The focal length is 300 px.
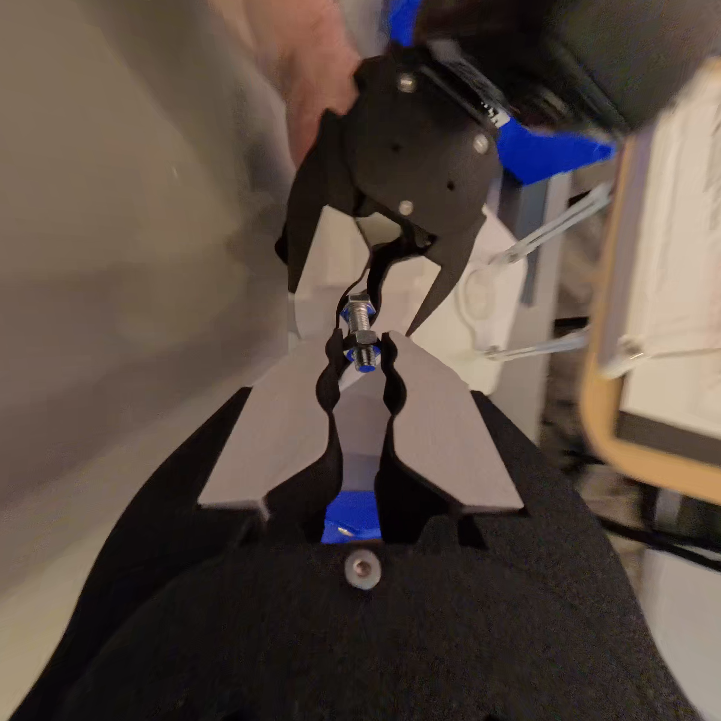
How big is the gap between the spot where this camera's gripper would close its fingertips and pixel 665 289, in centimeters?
22.7

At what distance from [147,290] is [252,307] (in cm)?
6.8

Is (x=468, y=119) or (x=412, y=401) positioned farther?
(x=468, y=119)

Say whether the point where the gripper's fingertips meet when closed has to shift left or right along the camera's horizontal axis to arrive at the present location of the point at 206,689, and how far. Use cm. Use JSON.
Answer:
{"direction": "left", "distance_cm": 2.0}

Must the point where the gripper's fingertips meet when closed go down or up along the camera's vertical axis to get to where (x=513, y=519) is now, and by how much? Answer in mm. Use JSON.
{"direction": "down", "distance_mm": 43}

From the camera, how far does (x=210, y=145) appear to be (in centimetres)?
22.1

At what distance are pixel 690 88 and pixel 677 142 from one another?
51mm

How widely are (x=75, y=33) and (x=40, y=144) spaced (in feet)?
0.241

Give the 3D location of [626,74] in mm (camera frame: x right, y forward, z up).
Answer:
(52, 60, 56)

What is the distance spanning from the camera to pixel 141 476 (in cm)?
19.8

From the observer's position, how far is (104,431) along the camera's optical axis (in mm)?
187

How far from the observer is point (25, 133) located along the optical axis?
6.66 inches

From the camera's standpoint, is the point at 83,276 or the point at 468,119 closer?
the point at 468,119

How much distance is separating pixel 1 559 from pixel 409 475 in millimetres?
240

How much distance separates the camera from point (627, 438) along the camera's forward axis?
0.654 feet

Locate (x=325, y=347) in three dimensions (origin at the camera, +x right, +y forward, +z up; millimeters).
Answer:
(-13, 112, 5)

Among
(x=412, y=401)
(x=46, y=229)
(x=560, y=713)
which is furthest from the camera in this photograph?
(x=46, y=229)

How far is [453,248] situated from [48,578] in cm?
29.1

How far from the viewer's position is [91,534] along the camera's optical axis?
0.184 metres

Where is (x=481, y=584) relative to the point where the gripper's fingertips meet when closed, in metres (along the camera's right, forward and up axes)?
(0.018, -0.095, -0.046)

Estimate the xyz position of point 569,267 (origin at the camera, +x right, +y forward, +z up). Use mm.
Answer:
(1435, 2078, 636)

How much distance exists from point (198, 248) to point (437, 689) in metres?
0.249

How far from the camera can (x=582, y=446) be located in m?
1.865

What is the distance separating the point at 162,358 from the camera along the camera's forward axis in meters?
0.204

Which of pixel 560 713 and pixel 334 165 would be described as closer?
pixel 560 713

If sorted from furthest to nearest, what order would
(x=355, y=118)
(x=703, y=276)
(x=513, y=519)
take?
(x=703, y=276) > (x=355, y=118) > (x=513, y=519)

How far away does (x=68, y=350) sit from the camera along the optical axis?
7.03 inches
